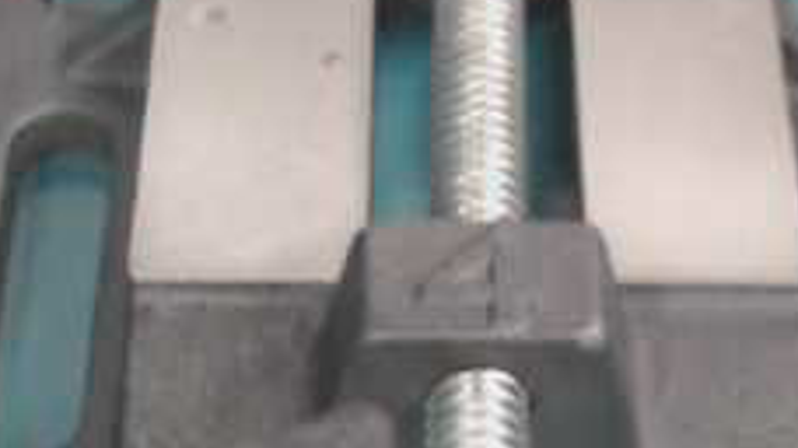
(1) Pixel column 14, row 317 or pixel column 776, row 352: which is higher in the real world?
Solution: Pixel column 776, row 352 is higher.
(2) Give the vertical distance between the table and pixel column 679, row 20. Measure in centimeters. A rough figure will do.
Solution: It's 3 centimeters up.
